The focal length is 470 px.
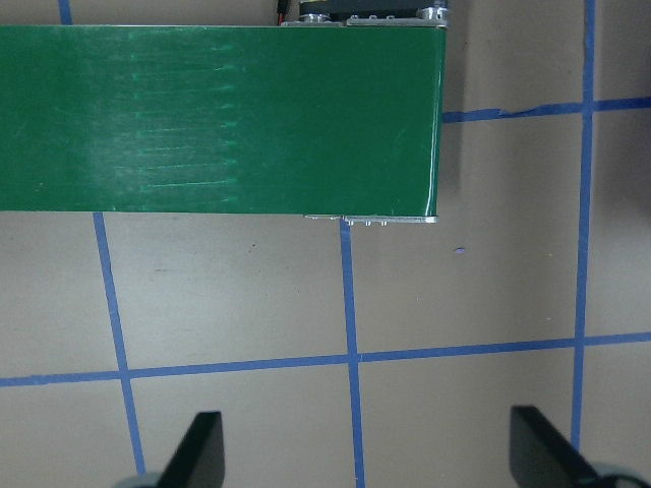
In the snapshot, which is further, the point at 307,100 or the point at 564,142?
the point at 564,142

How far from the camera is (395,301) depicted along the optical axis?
1.610 feet

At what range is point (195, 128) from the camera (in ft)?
1.272

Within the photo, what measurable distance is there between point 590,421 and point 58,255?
0.597 meters

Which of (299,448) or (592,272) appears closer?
(592,272)

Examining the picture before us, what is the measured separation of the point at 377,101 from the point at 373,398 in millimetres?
314

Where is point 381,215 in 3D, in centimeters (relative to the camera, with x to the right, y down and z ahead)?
(4.3, -2.2, 39.7)

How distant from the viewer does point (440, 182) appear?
1.525 feet

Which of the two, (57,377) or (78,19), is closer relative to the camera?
(78,19)

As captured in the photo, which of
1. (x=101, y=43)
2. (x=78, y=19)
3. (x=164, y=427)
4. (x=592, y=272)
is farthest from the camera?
(x=164, y=427)

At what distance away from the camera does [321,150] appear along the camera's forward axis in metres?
0.390

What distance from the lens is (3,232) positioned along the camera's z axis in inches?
18.46

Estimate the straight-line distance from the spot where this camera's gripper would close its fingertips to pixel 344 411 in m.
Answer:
0.379

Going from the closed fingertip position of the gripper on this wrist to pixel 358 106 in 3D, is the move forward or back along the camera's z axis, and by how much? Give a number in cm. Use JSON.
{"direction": "forward", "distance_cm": 22.4}

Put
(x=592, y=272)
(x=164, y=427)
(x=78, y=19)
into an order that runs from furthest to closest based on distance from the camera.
(x=164, y=427) → (x=592, y=272) → (x=78, y=19)

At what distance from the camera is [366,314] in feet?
1.618

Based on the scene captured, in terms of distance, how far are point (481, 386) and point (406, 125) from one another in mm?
301

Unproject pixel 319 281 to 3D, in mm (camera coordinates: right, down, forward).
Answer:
(-12, 42, 485)

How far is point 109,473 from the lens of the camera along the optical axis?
0.530m

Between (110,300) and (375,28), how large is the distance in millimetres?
368

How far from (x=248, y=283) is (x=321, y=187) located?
0.147 meters

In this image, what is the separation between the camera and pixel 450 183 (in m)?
0.465

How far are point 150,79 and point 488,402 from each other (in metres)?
0.464

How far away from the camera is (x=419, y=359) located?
0.504 meters

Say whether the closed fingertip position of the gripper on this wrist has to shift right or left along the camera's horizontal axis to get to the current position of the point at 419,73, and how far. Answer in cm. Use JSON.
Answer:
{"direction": "right", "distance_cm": 6.0}

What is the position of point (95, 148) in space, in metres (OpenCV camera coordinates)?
(-0.197, -0.076, 0.390)

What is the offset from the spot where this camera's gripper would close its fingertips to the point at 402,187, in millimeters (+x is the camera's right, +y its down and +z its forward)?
(48, -105, 235)
